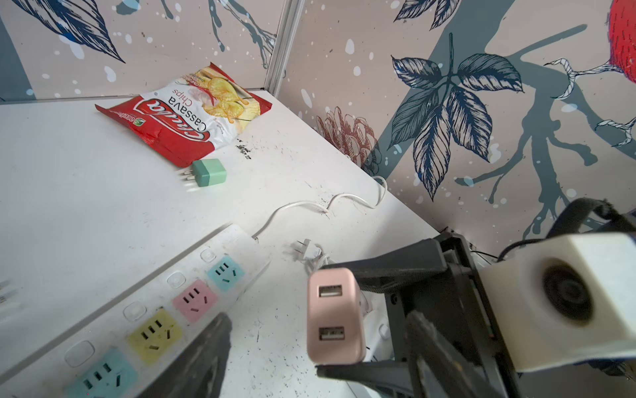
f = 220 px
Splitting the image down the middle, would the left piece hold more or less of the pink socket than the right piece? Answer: more
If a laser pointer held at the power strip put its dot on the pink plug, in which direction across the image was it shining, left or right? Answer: right
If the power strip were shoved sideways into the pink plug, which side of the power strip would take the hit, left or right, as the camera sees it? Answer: right
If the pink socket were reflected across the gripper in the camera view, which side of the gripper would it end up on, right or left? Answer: right
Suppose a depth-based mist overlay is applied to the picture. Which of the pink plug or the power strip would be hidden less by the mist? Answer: the pink plug
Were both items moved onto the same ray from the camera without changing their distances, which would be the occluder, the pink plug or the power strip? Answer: the pink plug
